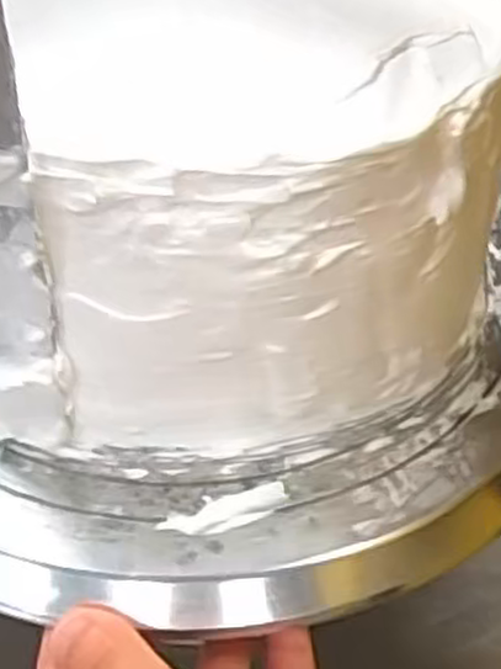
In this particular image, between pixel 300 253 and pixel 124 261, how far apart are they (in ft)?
0.148

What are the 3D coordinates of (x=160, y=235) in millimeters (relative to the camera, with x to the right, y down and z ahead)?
(-22, -24, 219)

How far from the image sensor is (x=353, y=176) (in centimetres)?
21.9

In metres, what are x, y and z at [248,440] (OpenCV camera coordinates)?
(-0.001, 0.033, 0.279)

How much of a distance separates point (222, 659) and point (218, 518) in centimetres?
3.9

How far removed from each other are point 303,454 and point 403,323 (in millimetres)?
52

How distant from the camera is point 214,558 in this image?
9.94 inches

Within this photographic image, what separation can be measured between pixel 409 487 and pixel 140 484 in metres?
0.079

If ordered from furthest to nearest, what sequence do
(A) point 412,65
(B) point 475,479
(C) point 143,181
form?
(B) point 475,479 > (A) point 412,65 > (C) point 143,181

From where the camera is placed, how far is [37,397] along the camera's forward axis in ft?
0.830

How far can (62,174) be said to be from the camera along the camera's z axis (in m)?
0.208

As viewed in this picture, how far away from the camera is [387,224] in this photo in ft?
0.765

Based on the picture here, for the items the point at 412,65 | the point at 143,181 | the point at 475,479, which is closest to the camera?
the point at 143,181

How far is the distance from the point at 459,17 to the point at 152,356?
13.5 cm

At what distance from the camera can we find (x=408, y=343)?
26.9 cm

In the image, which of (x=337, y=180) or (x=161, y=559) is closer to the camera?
(x=337, y=180)

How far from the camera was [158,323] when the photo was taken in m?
0.237

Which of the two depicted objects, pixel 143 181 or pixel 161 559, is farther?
pixel 161 559

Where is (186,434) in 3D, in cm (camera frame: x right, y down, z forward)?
(-2.0, 3.0, 27.5)

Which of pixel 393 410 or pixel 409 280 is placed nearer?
pixel 409 280

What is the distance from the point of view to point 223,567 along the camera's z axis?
0.825 ft

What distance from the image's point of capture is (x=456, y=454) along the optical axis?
0.914 feet

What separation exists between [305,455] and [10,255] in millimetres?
111
